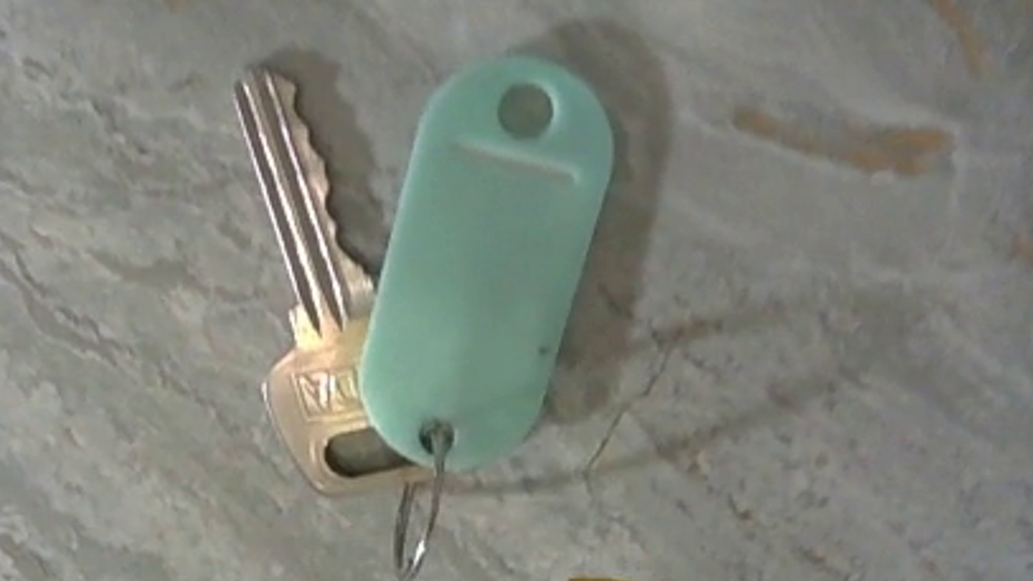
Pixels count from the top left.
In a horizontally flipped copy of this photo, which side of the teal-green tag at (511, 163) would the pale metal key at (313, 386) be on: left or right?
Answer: Right
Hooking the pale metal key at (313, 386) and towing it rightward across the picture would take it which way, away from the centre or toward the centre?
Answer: Toward the centre
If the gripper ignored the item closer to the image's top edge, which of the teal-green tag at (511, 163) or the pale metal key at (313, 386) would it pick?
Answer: The pale metal key
